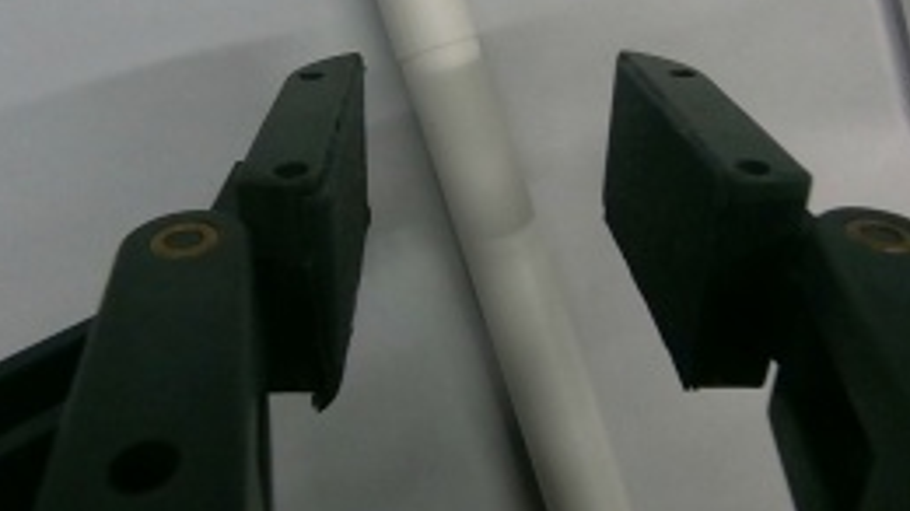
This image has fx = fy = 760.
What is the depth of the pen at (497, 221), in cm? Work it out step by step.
Real size ≈ 1.3 cm
Opposite edges: (455, 235), (531, 210)
Size in pixels = √((531 − 455)² + (235 − 210)²) = 80 px
Distance = focal length × real size ÷ size in pixels = 760 × 1.3 ÷ 80 = 12.3 cm
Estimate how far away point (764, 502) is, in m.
0.138
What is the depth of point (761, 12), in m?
0.136
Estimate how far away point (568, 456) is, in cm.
12.1
